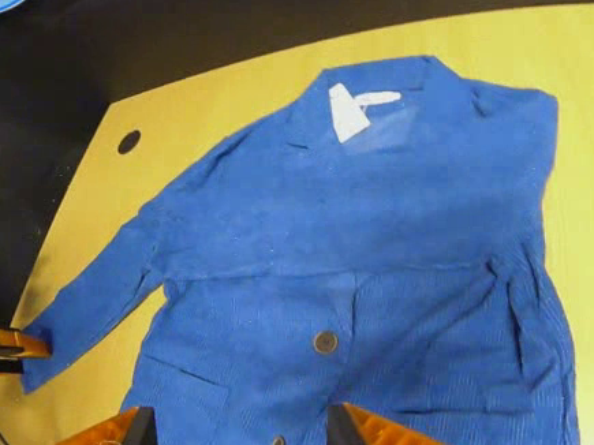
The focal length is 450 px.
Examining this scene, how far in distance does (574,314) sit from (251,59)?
616mm

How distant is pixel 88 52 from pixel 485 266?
691 millimetres

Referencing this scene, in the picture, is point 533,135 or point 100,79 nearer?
point 533,135

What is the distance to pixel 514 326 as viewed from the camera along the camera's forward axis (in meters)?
0.30

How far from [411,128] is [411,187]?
85mm

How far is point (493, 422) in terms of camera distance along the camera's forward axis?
266 mm

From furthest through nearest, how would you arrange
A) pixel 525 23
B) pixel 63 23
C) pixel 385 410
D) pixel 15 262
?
pixel 15 262 → pixel 63 23 → pixel 525 23 → pixel 385 410

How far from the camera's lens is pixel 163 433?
1.291 feet

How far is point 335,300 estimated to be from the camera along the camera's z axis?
393 millimetres

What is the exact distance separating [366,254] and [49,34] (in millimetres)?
623

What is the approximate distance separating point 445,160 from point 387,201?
7.6 cm

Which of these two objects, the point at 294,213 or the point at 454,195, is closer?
the point at 454,195

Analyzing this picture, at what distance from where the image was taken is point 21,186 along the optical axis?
3.172ft

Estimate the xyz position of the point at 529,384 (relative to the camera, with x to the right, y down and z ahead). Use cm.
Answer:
(17.8, 13.0, 26.8)

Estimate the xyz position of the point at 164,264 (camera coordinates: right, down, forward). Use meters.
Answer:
(-0.168, 0.061, 0.534)

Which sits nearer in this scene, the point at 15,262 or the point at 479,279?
the point at 479,279

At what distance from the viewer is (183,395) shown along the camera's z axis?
411mm

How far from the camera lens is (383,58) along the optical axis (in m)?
0.55

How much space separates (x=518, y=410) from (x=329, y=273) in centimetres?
22.5

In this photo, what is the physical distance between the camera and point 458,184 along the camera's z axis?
38.8cm

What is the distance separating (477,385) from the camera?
288 millimetres

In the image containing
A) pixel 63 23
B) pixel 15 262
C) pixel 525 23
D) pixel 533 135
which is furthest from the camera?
pixel 15 262

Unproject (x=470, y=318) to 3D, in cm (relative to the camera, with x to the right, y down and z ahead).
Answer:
(14.0, 8.3, 31.8)
